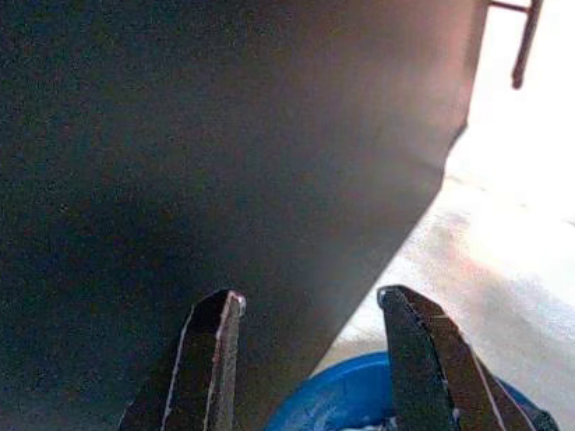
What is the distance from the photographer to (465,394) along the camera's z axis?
78 millimetres

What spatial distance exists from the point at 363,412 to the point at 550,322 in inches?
15.21

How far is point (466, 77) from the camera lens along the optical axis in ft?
2.663

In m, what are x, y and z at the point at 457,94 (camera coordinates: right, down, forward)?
(0.238, -0.171, 0.802)

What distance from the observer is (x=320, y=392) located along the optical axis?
548mm

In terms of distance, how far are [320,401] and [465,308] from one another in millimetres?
387

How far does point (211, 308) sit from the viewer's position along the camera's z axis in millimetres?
102

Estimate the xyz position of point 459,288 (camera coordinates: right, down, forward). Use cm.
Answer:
(26.7, 11.2, 88.8)

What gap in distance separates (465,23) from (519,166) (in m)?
0.408

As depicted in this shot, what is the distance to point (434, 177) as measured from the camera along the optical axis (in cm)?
87.6

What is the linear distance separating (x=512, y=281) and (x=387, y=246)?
234mm

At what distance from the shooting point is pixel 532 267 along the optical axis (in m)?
0.897

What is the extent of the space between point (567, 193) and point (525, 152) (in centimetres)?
11.1

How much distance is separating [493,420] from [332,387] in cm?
49.9

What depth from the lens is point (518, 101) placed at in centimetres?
113.5

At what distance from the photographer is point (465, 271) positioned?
2.975 ft

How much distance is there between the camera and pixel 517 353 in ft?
2.666

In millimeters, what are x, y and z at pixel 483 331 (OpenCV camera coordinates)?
(287, 170, 839)
